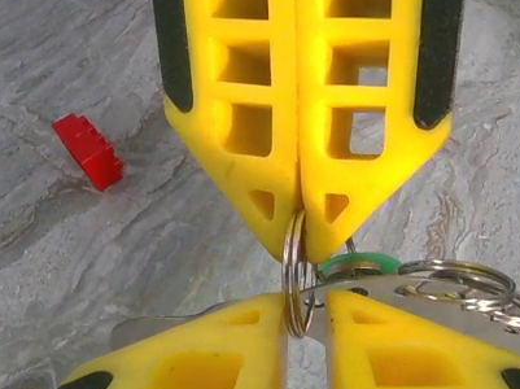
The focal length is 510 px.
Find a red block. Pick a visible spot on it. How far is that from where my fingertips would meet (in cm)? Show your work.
Where the fingertips would meet: at (302, 320), depth ~ 9.3 cm
Red block: at (91, 151), depth ~ 36.0 cm
Ahead = object depth - fingertip depth = 36.0 - 9.3 = 26.7 cm
Right of the fingertips ~ -14.6 cm
Down from the fingertips ~ -2.0 cm
Distance = sqrt(ahead**2 + right**2 + down**2) = sqrt(26.7**2 + (-14.6)**2 + (-2.0)**2) = 30.5 cm
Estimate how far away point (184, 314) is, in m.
0.286
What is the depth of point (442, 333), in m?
0.073
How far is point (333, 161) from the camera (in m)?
0.088
